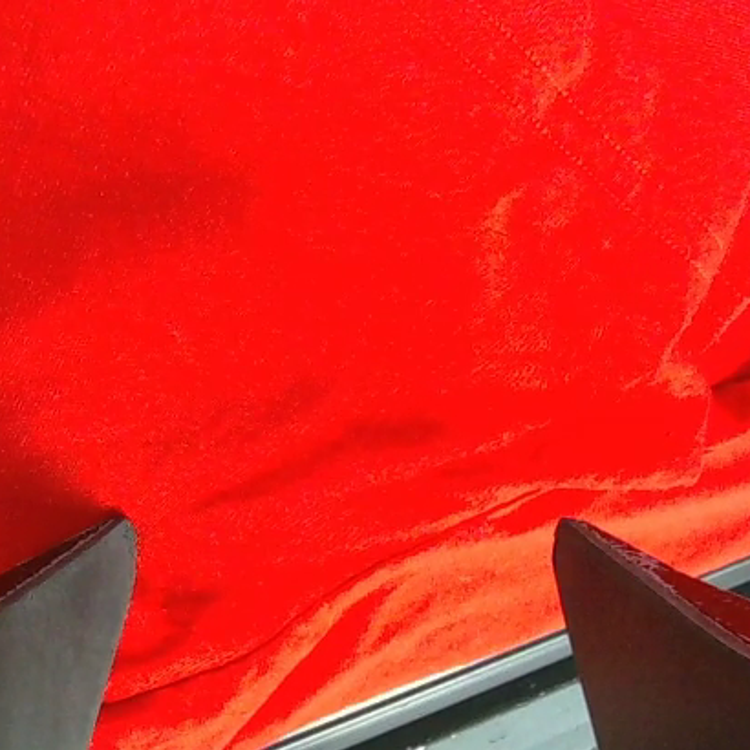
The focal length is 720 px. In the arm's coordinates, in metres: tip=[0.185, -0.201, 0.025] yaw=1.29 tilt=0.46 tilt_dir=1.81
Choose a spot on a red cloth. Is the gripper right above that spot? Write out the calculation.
Red cloth: pixel (352, 293)
Going straight down, the gripper lands at: (295, 485)
Gap right in the image ≈ 0.015 m
Gap up in the image ≈ 0.043 m
Image right, in the arm's axes = (cos(yaw), sin(yaw)) = (cos(1.29), sin(1.29)) = (0.277, 0.961)
Image up, in the arm's axes = (-sin(yaw), cos(yaw)) = (-0.961, 0.277)
Move = gap right * image right + gap up * image up = 0.015 * (0.277, 0.961) + 0.043 * (-0.961, 0.277) = (-0.037, 0.026) m
Target = tip + move = (0.185, -0.201) + (-0.037, 0.026) = (0.148, -0.175) m
Length of the move = sqrt((-0.037)^2 + 0.026^2) = 0.045 m
Lined up (within 0.02 m)? 0.045 >= 0.02, so no
